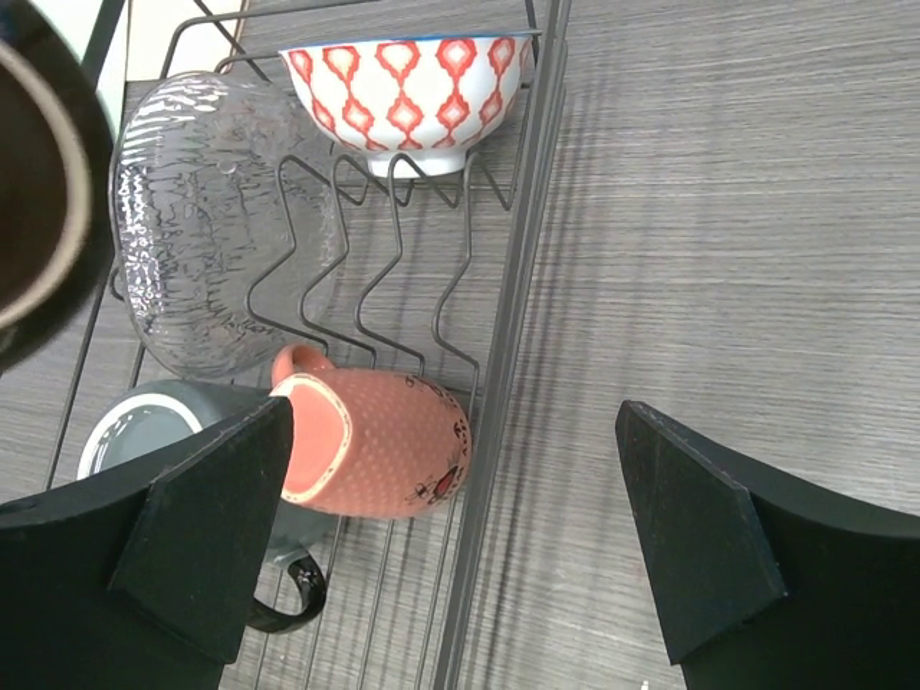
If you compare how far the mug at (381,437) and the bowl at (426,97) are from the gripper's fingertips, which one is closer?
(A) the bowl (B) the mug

B

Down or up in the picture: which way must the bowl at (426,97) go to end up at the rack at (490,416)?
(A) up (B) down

B

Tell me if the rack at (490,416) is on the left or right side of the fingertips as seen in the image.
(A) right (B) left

A

